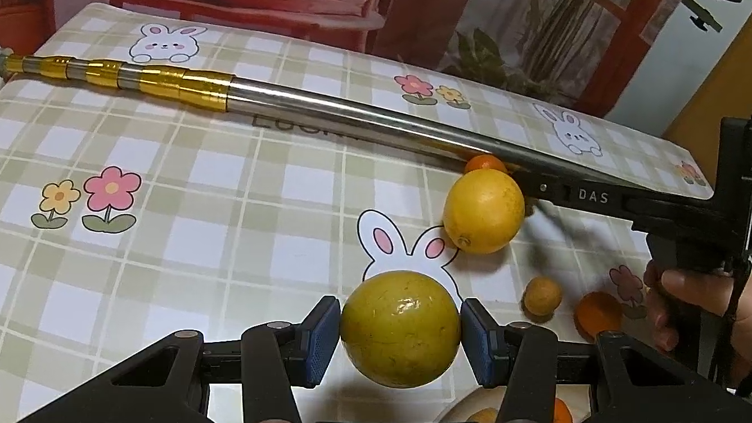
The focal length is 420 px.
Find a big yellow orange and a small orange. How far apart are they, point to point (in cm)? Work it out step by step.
Big yellow orange: at (485, 203), depth ≈ 26.7 cm
Small orange: at (597, 313), depth ≈ 27.0 cm
Offset across the image ≈ 11.7 cm
Depth offset = 27.0 - 26.7 = 0.3 cm
Distance = sqrt(offset across the image^2 + depth offset^2) = sqrt(11.7^2 + 0.3^2) = 11.7 cm
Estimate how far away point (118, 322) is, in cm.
18.3
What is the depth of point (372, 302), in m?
0.135
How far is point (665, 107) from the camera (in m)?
1.070
